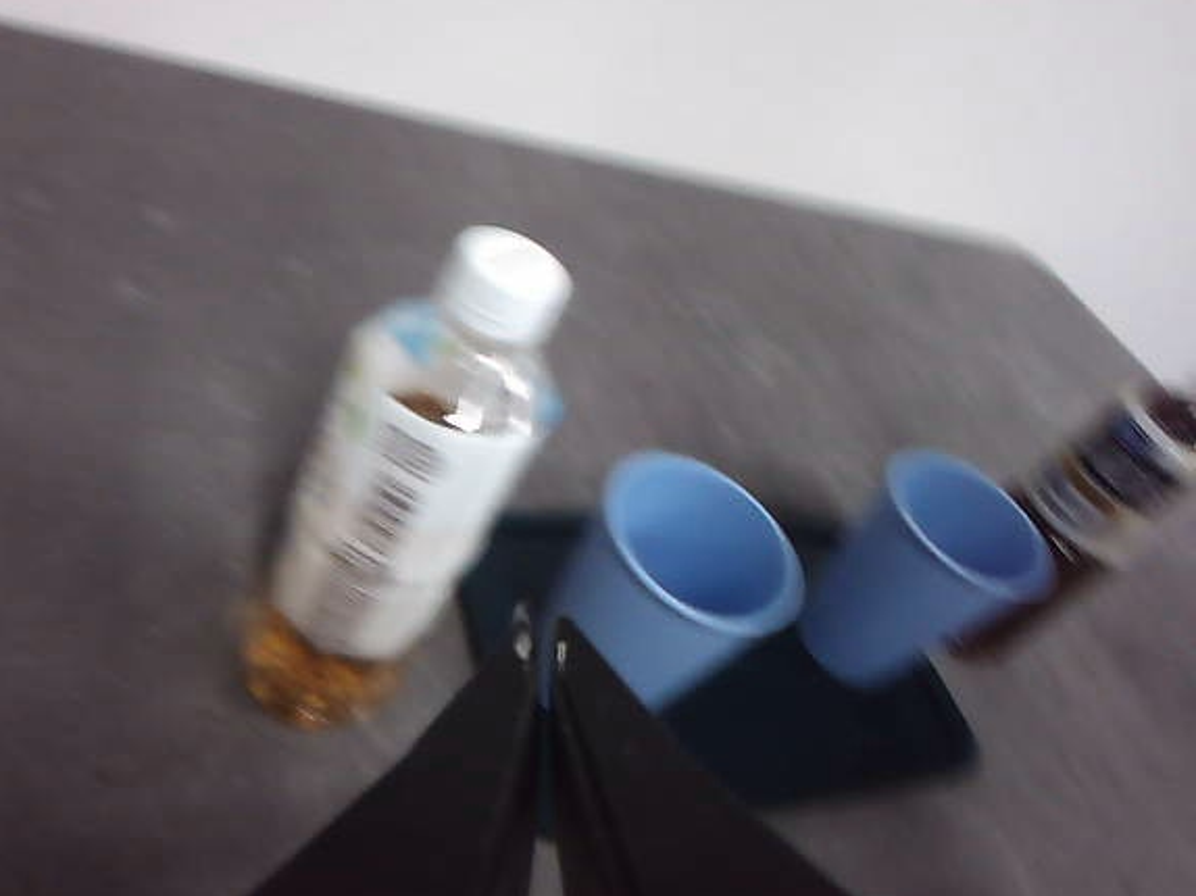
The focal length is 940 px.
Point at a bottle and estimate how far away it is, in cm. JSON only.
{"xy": [442, 399], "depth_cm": 26.4}
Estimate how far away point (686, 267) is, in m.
0.756
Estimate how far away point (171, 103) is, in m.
0.629
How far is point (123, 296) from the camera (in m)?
0.489
